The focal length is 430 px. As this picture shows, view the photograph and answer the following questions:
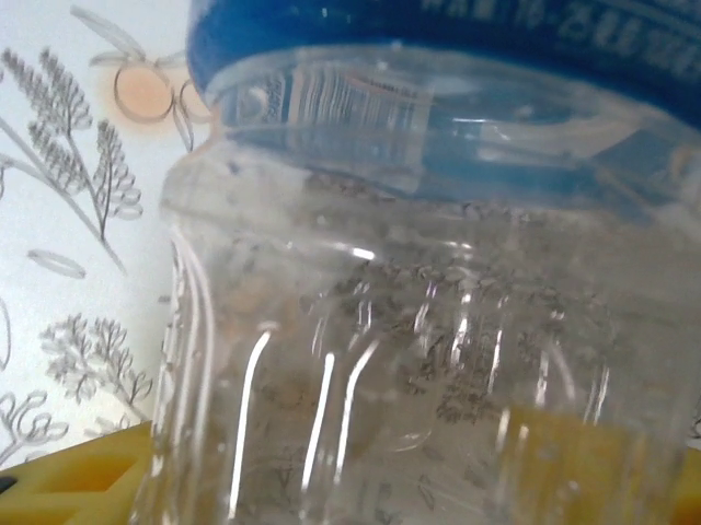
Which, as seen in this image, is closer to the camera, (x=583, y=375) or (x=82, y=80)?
(x=82, y=80)

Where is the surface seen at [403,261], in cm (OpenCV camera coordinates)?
(1.1, 0.0, 9.4)

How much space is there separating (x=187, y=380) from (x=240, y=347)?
1.3 cm

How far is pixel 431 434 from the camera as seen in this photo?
102mm

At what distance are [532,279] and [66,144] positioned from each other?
0.337ft

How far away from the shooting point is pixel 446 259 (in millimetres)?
95

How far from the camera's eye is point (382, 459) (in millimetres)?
100

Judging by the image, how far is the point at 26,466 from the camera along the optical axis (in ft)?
0.22

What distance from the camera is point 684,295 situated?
0.342 ft

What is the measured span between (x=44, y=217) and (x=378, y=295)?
0.07 metres

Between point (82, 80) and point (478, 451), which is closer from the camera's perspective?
point (82, 80)

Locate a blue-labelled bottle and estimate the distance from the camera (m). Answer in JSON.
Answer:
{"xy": [416, 329], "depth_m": 0.097}

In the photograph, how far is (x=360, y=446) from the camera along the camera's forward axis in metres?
0.10

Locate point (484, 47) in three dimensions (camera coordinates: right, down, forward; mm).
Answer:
(27, -45, 88)

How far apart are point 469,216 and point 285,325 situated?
0.05m

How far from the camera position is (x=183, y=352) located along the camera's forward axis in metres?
0.09

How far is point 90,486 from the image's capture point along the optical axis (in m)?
0.07
